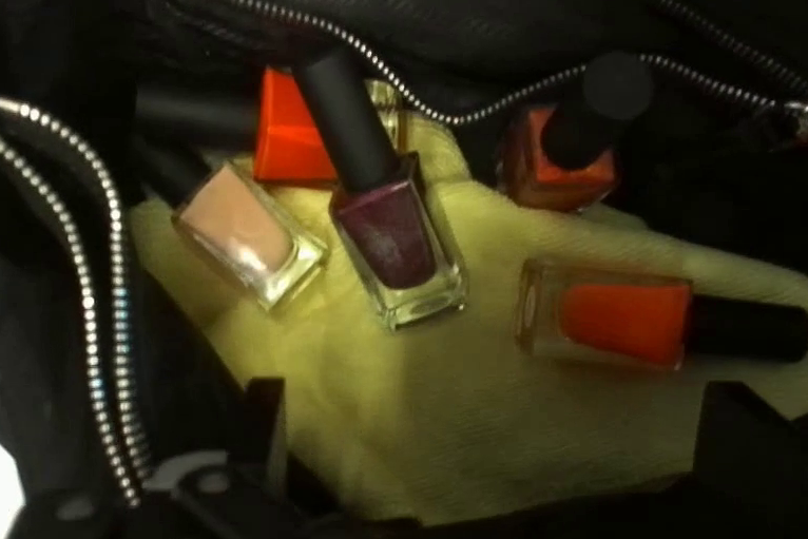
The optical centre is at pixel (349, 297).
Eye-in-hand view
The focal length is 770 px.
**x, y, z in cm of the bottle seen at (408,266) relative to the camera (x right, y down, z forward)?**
(1.7, -0.9, 21.8)

